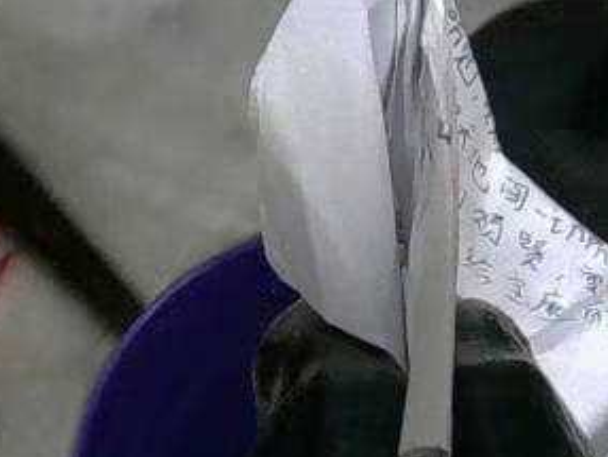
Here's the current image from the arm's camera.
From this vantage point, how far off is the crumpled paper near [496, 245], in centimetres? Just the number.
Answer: 11.5
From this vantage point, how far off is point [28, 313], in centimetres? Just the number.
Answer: 77.6
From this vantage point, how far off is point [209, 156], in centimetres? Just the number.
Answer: 81.0
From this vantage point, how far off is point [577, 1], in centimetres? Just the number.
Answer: 80.8
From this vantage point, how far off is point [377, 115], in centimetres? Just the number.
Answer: 7.7
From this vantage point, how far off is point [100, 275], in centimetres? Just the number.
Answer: 64.3
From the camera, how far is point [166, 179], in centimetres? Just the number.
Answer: 80.6
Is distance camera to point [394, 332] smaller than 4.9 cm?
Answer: No
